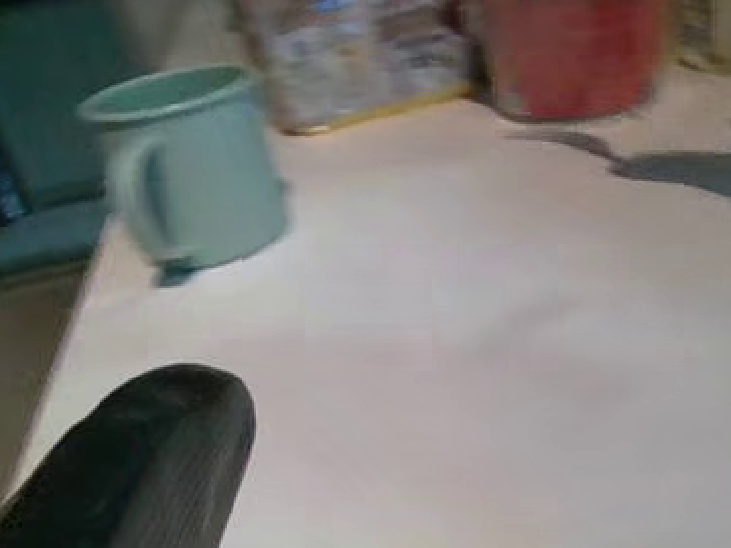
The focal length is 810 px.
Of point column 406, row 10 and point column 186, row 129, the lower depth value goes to point column 186, row 129.
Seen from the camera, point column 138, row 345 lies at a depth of 13.3 inches.
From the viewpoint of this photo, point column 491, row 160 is 17.5 inches away.
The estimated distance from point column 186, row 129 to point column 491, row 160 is 6.7 inches.
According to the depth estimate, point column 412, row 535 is 8.3 inches from the camera.
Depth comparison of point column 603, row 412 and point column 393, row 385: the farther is point column 393, row 385.
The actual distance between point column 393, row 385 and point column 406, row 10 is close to 12.9 inches.
